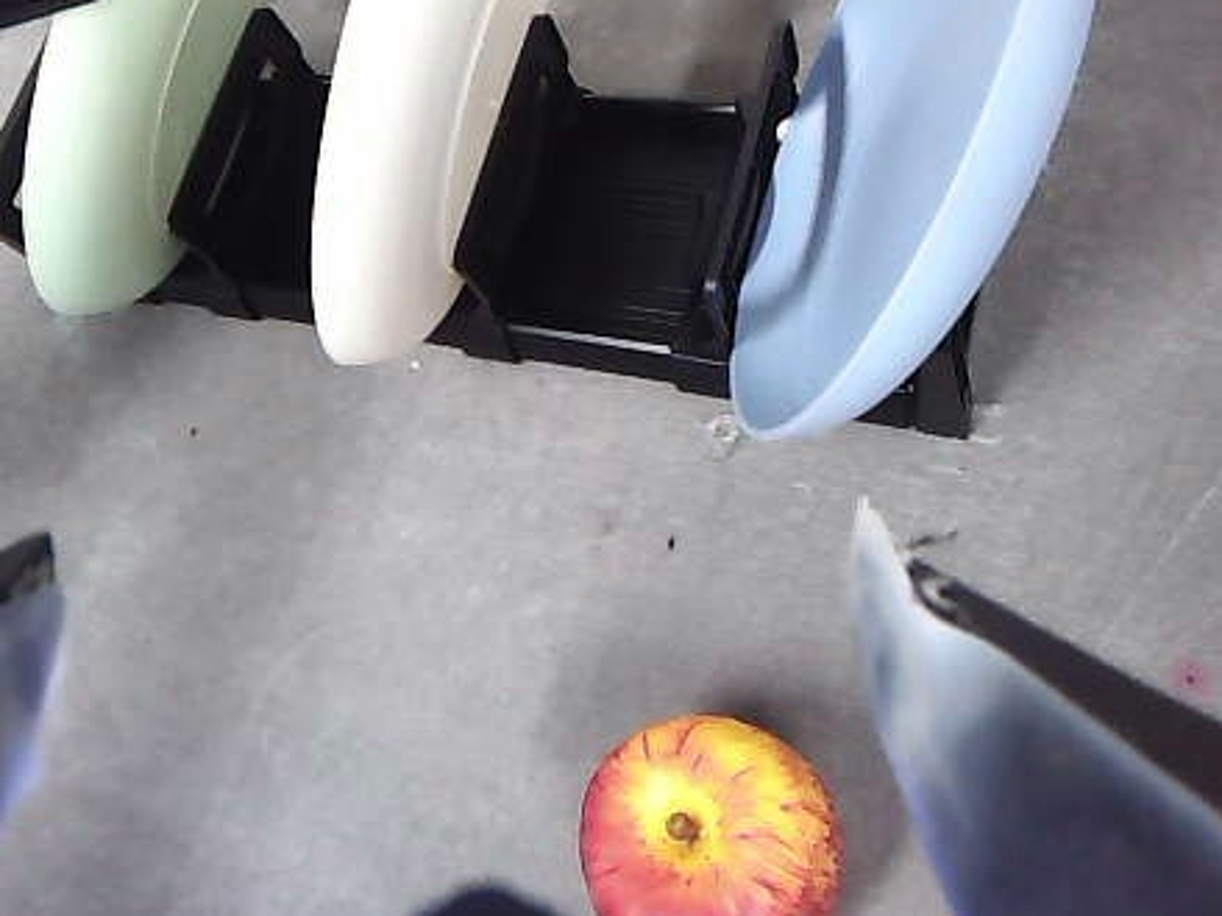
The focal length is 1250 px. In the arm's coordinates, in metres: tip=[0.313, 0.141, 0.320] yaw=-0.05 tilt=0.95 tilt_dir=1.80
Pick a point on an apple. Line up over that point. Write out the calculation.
Apple: at (708, 817)
Where the gripper would land: (788, 869)
Gap right in the picture ≈ -0.020 m
Gap up in the picture ≈ 0.013 m
Picture right, in the arm's axes = (cos(yaw), sin(yaw)) = (cos(-0.05), sin(-0.05)) = (0.999, -0.050)
Picture up, in the arm's axes = (-sin(yaw), cos(yaw)) = (0.050, 0.999)
Move = gap right · picture right + gap up · picture up = -0.020 · (0.999, -0.050) + 0.013 · (0.050, 0.999) = (-0.019, 0.014) m
New position = tip + move = (0.313, 0.141) + (-0.019, 0.014) = (0.294, 0.155) m
Distance to move = √((-0.019)² + 0.014²) = 0.024 m
Lined up to begin with (within 0.02 m)? 0.024 ≥ 0.02, so no
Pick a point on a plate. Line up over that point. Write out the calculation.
Plate: at (936, 93)
Where the gripper would land: (788, 869)
Gap right in the picture ≈ 0.075 m
Gap up in the picture ≈ 0.214 m
Picture right, in the arm's axes = (cos(yaw), sin(yaw)) = (cos(-0.05), sin(-0.05)) = (0.999, -0.050)
Picture up, in the arm's axes = (-sin(yaw), cos(yaw)) = (0.050, 0.999)
Move = gap right · picture right + gap up · picture up = 0.075 · (0.999, -0.050) + 0.214 · (0.050, 0.999) = (0.086, 0.210) m
New position = tip + move = (0.313, 0.141) + (0.086, 0.210) = (0.399, 0.351) m
Distance to move = √(0.086² + 0.210²) = 0.227 m
Lined up to begin with (within 0.02 m)? 0.227 ≥ 0.02, so no
